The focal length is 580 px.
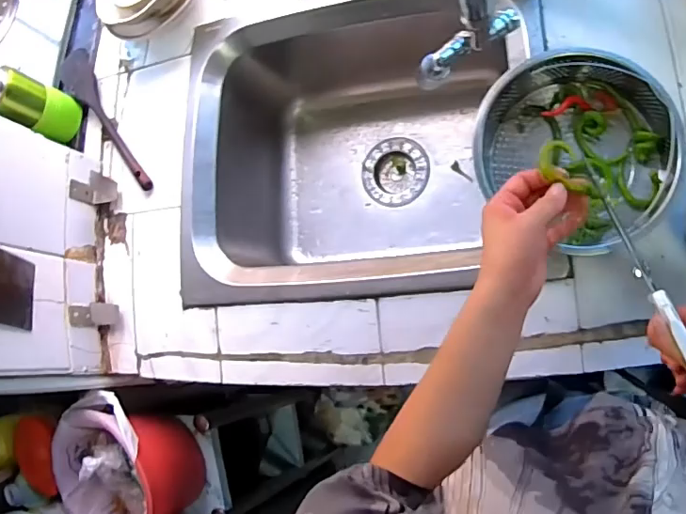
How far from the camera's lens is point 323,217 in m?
0.956

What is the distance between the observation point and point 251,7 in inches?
31.11

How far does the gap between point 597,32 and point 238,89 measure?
20.05 inches

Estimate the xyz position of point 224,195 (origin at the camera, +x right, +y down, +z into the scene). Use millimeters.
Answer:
(-170, -81, 804)

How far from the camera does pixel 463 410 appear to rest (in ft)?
1.393

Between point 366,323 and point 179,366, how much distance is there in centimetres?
28.2

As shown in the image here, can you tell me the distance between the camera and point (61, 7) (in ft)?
4.447

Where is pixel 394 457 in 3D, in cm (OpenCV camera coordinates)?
(3.1, 15.5, 43.1)

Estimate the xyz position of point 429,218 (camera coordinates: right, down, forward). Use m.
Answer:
(0.135, -0.060, 0.896)

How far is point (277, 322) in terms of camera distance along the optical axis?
2.377ft

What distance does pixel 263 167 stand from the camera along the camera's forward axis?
914 mm

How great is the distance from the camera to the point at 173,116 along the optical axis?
2.674 ft

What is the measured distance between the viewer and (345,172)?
0.943 metres

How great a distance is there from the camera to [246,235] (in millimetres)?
843

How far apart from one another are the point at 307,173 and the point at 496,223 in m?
0.556
